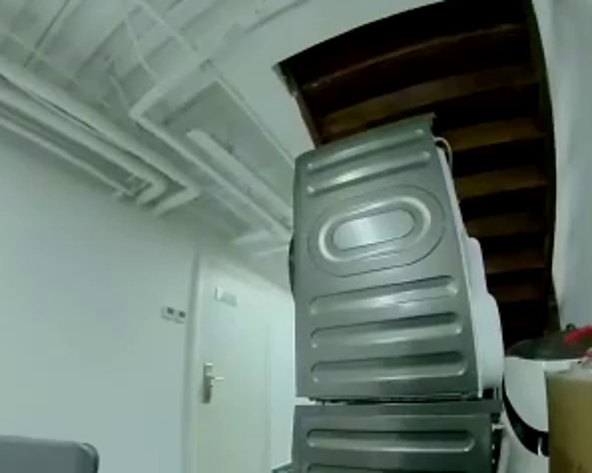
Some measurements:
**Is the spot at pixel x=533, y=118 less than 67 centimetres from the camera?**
No.

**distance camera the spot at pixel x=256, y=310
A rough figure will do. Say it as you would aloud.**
Two hundred ninety-five centimetres.

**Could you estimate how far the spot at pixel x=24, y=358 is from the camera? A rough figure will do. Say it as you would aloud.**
One hundred twenty-one centimetres.

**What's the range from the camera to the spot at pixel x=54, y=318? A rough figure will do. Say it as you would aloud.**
One hundred forty-two centimetres.

